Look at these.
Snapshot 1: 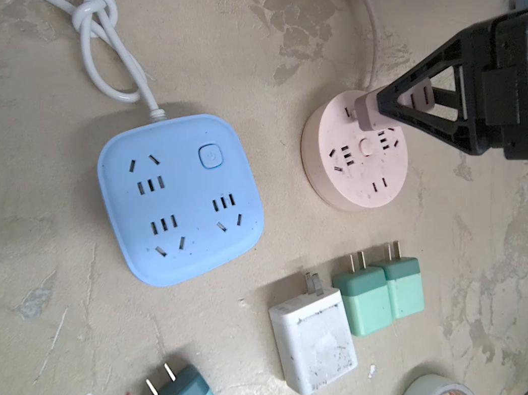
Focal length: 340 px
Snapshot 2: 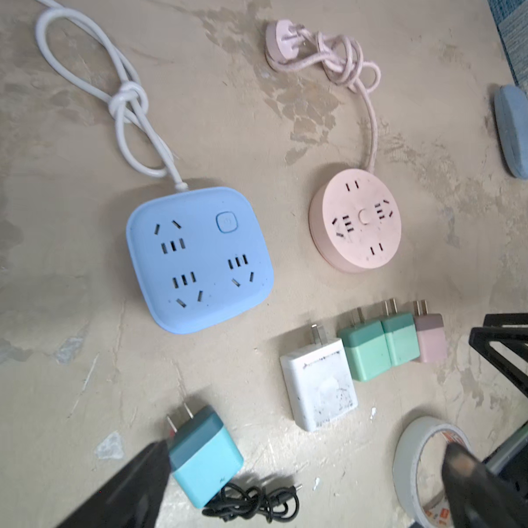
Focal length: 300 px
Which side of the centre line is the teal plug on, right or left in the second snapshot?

Right

